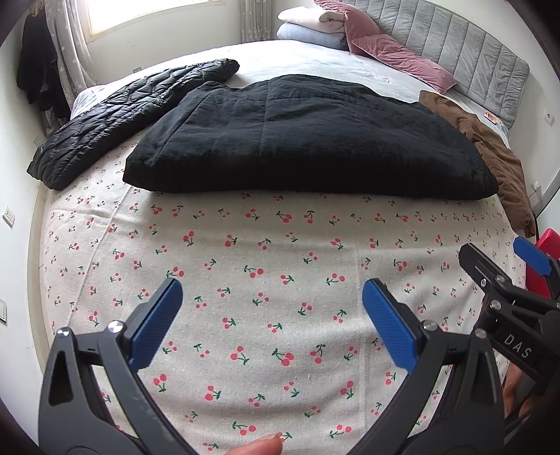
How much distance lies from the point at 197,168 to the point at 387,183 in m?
0.241

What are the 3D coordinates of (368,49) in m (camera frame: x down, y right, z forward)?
(-1.048, 0.578, 0.885)

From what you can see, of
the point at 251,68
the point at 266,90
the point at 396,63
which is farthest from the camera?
the point at 396,63

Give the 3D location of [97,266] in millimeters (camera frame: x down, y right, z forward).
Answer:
(53, -217, 200)

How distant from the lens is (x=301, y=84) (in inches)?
14.50

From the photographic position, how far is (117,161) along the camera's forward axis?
303mm

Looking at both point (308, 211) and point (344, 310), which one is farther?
point (308, 211)

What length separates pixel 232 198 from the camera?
0.871 feet

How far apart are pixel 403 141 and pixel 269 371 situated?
33.7cm

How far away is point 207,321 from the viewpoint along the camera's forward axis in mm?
185

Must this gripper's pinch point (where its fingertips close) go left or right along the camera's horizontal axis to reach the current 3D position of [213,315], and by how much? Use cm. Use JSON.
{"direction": "left", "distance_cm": 5.6}

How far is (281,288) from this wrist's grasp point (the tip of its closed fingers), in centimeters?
8.2

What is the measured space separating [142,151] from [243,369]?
0.906 ft

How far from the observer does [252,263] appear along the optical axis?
0.221 meters

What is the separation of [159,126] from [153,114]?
0.137m

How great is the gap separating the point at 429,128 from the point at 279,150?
33.7cm

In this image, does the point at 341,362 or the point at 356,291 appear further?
the point at 356,291

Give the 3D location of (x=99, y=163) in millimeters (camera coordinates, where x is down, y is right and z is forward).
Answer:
(-113, -322, 298)

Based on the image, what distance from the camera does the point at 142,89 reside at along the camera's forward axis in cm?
40.8

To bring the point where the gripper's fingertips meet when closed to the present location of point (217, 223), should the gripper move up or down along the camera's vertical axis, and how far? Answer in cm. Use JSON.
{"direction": "up", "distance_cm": 3.6}

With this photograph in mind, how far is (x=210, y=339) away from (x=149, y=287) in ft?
0.284

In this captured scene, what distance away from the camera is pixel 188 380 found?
15.0 cm

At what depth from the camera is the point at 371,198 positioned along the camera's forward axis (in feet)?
0.906

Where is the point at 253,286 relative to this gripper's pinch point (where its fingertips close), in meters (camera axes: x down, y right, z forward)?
(0.027, -0.018, 0.077)

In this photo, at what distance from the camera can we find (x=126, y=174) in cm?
22.5

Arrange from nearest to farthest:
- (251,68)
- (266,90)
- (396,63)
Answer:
(266,90), (251,68), (396,63)
